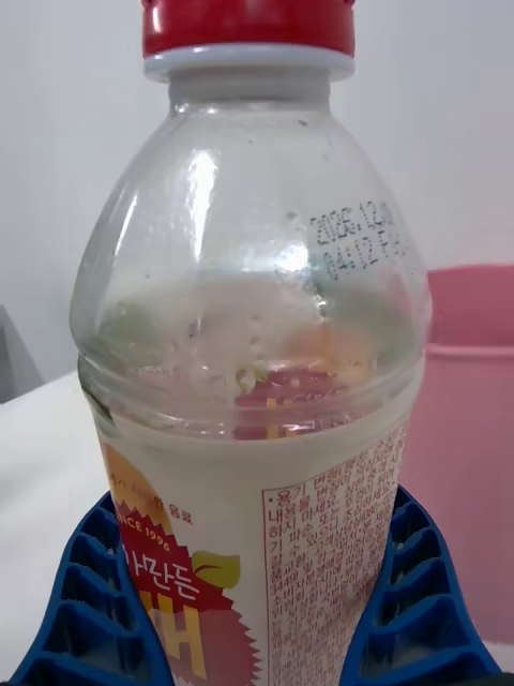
please estimate depth for the point at column 104, row 78
Report lengths in centimetres. No need to be exact.
=> 56 centimeters.
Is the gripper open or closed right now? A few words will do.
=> Partly open, around an object
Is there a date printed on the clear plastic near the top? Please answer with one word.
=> Yes
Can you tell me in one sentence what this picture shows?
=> A clear, mostly empty plastic bottle with a red cap and a Korean label sits between blue ribbed gripper fingers, with a pink container and a pale wall behind it.
